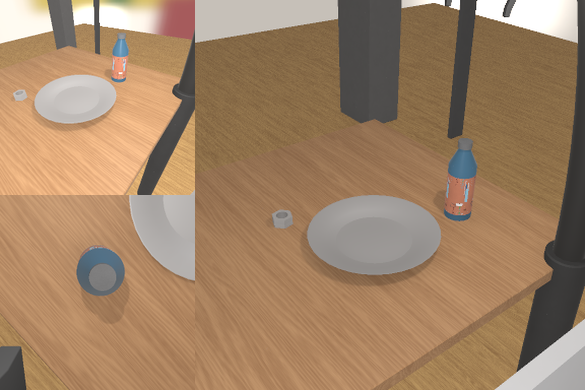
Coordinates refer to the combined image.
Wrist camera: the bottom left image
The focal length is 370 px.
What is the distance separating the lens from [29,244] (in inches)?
22.46

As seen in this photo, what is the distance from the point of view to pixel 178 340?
0.602 metres

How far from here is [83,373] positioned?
605mm

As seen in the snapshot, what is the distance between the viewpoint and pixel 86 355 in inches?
23.66

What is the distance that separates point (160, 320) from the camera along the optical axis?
0.596 meters

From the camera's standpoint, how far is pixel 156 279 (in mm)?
585

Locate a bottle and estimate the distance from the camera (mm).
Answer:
(100, 271), 402 mm

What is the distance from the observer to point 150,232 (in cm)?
55.5

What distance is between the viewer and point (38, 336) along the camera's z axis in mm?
593
